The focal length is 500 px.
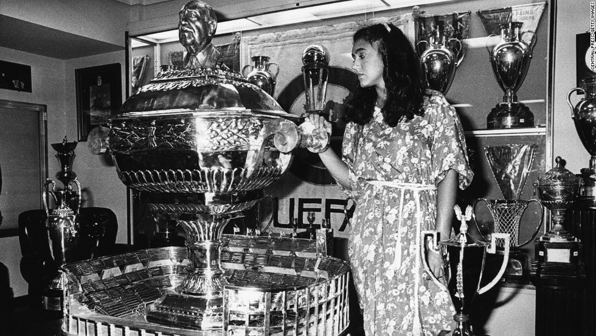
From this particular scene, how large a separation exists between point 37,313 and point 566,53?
1.98m

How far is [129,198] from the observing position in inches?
123

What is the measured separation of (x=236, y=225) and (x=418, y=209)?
1.14 m

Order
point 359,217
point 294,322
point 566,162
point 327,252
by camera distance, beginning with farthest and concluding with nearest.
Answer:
point 566,162
point 359,217
point 327,252
point 294,322

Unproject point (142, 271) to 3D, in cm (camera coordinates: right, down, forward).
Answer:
(-37, 24, 116)

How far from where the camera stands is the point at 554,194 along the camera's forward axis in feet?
5.52

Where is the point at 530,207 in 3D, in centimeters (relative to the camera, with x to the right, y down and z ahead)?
(96, 16, 205)

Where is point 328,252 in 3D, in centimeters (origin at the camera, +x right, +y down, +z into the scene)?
(7, 20, 120)

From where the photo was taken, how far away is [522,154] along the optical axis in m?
2.02

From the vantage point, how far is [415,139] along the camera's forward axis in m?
1.35

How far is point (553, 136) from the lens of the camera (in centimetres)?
188

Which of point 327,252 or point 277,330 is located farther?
point 327,252

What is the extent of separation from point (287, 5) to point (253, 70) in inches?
14.5

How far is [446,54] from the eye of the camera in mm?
2107

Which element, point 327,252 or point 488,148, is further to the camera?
point 488,148

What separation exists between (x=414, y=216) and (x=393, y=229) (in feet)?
0.22

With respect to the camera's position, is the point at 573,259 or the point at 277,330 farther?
the point at 573,259

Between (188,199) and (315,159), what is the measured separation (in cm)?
174

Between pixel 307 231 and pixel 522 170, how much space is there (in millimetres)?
929

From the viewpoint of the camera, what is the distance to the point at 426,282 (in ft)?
4.28

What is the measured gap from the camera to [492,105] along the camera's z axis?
2.19 m

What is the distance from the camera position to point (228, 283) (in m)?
1.08

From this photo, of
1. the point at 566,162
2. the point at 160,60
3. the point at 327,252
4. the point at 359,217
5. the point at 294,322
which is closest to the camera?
the point at 294,322
